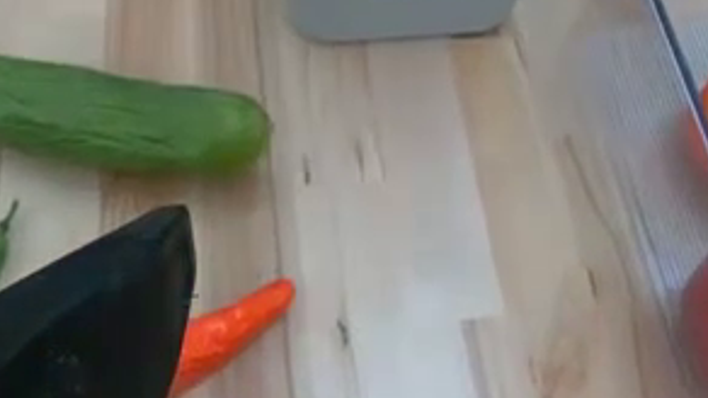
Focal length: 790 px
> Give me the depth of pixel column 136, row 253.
9.0 centimeters
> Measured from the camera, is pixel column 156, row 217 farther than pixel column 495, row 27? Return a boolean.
false
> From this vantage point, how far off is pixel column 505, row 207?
38.0 centimeters
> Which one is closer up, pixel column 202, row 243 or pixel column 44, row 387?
pixel column 44, row 387
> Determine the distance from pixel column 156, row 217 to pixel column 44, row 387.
3.3 centimeters
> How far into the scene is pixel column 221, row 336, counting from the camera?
32.3 centimeters
